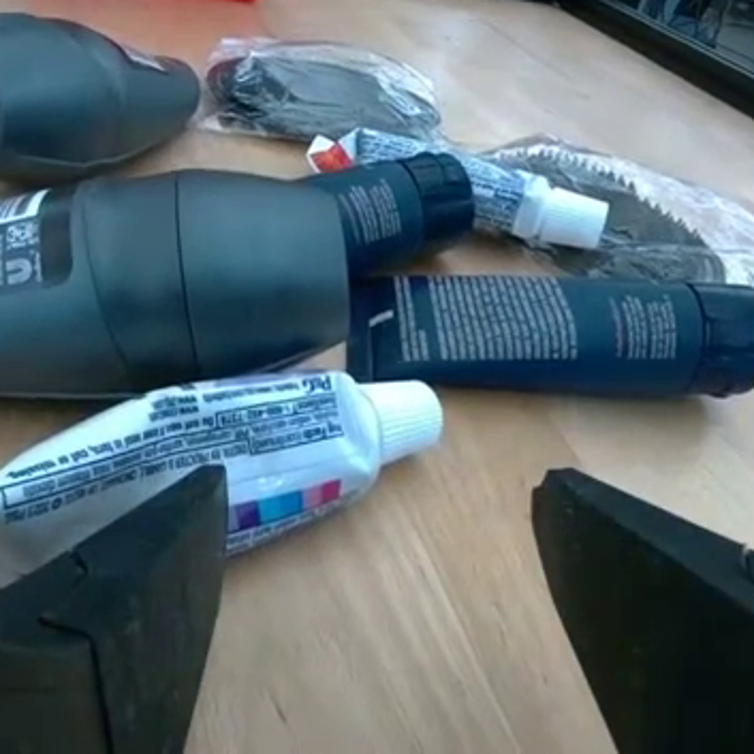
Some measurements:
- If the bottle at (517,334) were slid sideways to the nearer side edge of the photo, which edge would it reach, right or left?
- Right
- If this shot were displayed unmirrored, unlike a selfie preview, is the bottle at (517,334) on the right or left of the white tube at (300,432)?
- Right
